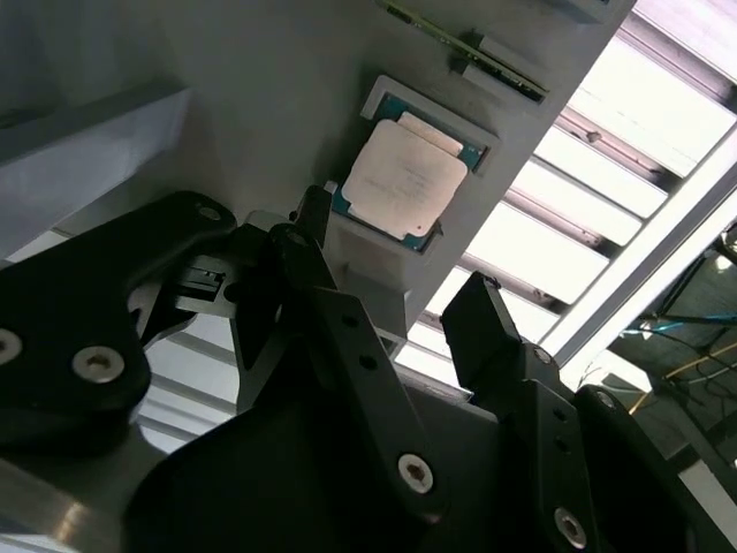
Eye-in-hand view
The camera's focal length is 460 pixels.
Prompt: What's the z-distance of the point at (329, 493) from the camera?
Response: 6.4 centimeters.

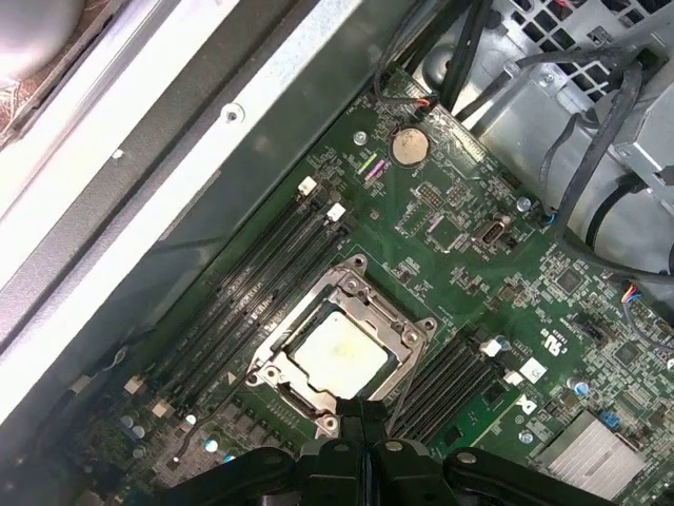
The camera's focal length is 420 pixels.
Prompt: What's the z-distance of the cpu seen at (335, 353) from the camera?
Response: 24.2 centimeters.

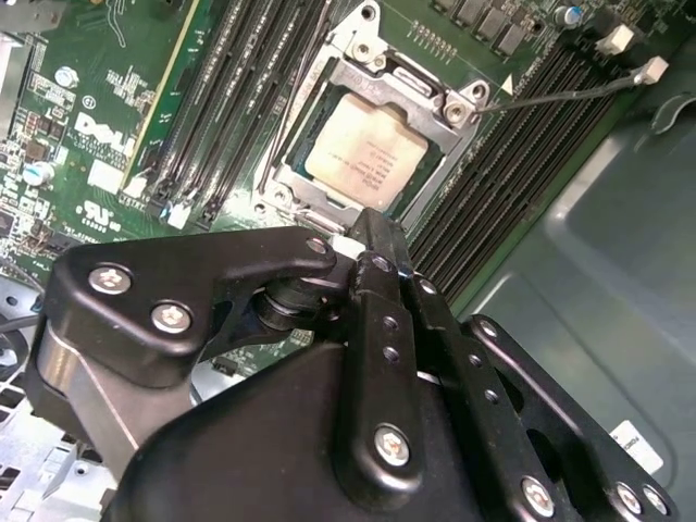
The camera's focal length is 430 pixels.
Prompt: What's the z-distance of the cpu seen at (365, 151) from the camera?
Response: 18.6 centimeters.

